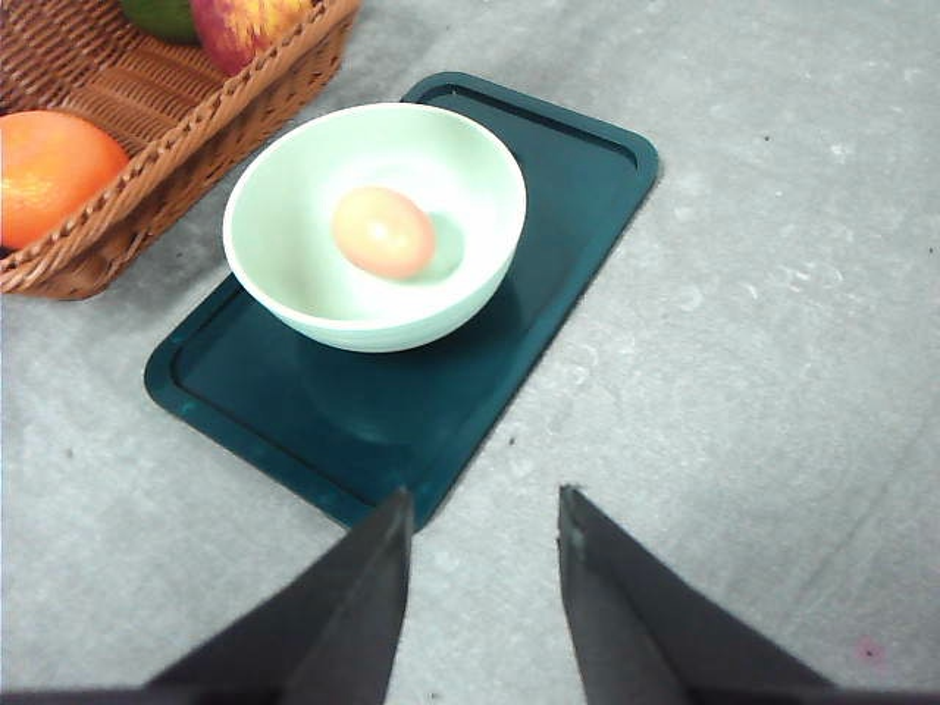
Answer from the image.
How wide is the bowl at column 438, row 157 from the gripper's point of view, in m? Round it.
approximately 0.13 meters
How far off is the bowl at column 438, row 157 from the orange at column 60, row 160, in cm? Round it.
approximately 18 centimeters
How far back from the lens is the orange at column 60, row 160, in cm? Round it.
approximately 32 centimeters
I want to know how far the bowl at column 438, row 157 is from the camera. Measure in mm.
approximately 334 millimeters
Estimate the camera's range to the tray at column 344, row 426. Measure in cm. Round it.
approximately 31 centimeters
